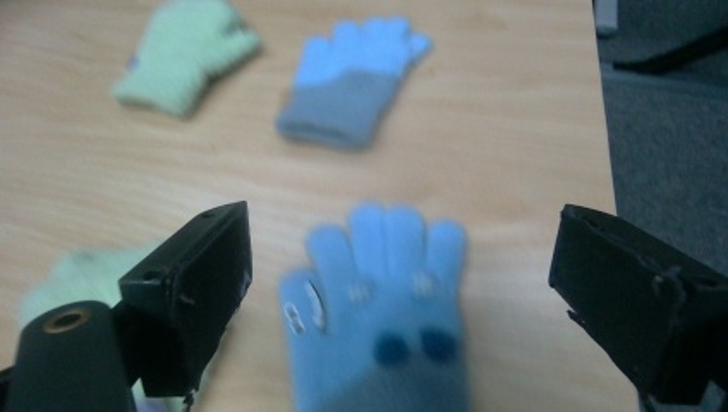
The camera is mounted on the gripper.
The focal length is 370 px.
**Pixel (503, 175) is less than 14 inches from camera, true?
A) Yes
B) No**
A

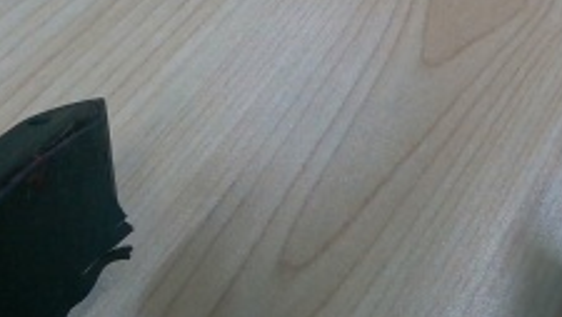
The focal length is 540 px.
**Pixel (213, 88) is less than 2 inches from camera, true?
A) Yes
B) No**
B

